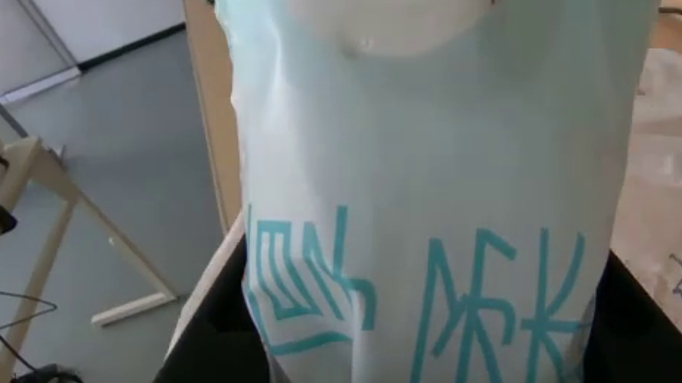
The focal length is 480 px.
What's the distance from my viewpoint to the pack at (424, 207)? Report lengths in m.
roughly 0.069 m
What's the distance from my viewpoint to the spot at (187, 261)? Report lengths in m.
roughly 1.794 m
What's the distance from my viewpoint to the spot at (108, 278)? Report lengths in m.
roughly 1.912 m
What's the distance from my viewpoint to the spot at (384, 184)? Report lengths in m.
roughly 0.070 m
What's the distance from my viewpoint to the spot at (387, 210)? Report lengths in m.
roughly 0.070 m
What's the distance from my viewpoint to the spot at (315, 109)? Report lengths in m.
roughly 0.070 m
